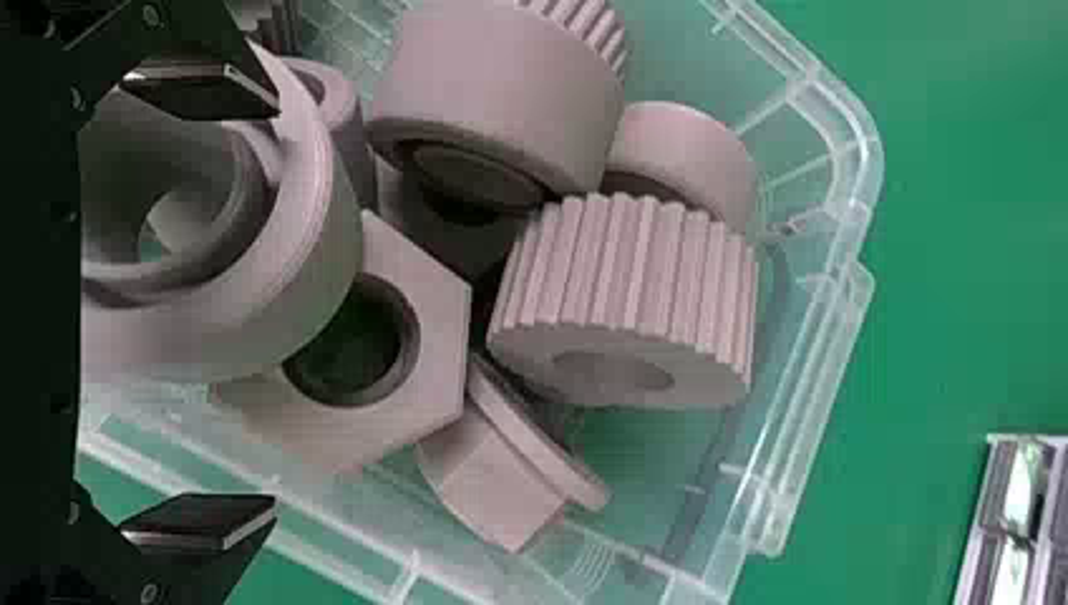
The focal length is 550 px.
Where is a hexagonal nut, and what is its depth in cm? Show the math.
Pixel: (338, 422)
Edges: (292, 451), (447, 272)
Size in the image = √((447 - 292)² + (451 - 272)²) = 237 px
Real size ≈ 8.5 cm
Distance = focal length · real size / size in the image = 550 · 8.5 / 237 = 19.7 cm
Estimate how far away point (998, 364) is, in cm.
46.3
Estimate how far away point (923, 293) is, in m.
0.448
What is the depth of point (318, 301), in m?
0.167
